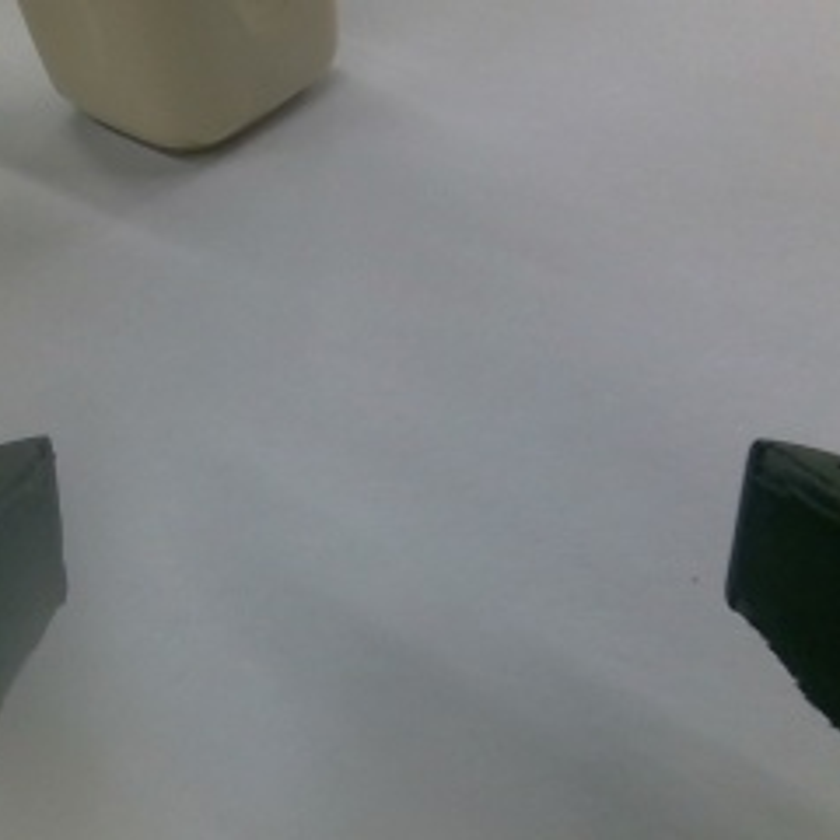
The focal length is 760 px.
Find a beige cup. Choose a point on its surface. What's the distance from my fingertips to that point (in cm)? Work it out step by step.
Where the fingertips would meet: at (384, 463), depth ≈ 11.2 cm
Beige cup: at (173, 68), depth ≈ 21.2 cm
Forward = object depth - fingertip depth = 21.2 - 11.2 = 10.0 cm
Right of the fingertips ≈ -5.1 cm
Down from the fingertips ≈ -10.4 cm
Straight-line distance = √(forward² + right² + down²) = √(10.0² + (-5.1)² + (-10.4)²) = 15.3 cm
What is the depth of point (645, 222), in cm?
19.9
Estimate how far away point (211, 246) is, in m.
0.21
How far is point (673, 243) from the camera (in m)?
0.19
